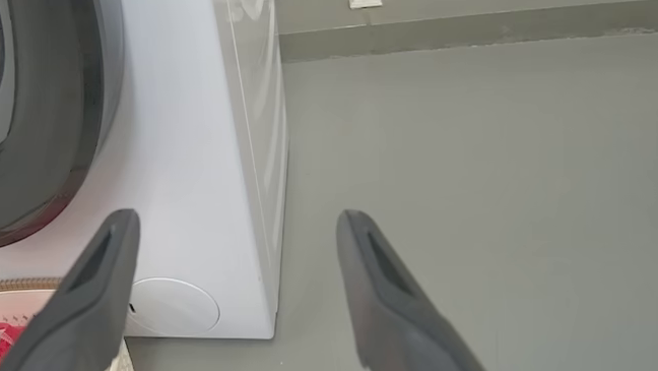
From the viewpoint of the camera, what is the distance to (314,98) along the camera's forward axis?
0.940 m

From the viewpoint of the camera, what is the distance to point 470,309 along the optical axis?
1.871 feet

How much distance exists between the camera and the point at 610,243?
0.632m

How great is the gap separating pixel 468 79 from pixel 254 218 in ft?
2.109

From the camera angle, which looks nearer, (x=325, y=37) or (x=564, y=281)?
(x=564, y=281)

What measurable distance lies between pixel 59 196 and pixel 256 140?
172 millimetres

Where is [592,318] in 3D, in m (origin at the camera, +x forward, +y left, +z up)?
(0.555, -0.253, -0.128)

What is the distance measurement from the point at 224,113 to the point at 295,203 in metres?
0.370

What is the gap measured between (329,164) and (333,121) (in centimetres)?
12.2

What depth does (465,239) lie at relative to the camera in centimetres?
65.1

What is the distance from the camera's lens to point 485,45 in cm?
104.0

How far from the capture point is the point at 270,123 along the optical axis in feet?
1.877

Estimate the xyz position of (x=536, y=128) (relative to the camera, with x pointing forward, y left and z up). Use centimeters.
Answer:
(81.5, -30.5, 8.8)

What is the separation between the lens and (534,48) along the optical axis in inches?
40.15

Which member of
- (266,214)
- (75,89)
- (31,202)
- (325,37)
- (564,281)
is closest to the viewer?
(75,89)

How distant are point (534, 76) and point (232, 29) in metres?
0.727

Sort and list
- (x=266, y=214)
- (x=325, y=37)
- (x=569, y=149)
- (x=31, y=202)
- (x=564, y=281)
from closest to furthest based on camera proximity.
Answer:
1. (x=31, y=202)
2. (x=266, y=214)
3. (x=564, y=281)
4. (x=569, y=149)
5. (x=325, y=37)

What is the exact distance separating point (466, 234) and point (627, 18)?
0.643 metres

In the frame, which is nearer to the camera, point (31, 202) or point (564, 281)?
point (31, 202)

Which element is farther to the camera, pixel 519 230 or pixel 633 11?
pixel 633 11

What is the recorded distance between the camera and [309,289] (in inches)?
23.50

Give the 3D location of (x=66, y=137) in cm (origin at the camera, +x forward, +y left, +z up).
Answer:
(31.8, 18.1, 3.2)

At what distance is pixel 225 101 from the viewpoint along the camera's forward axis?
344 millimetres
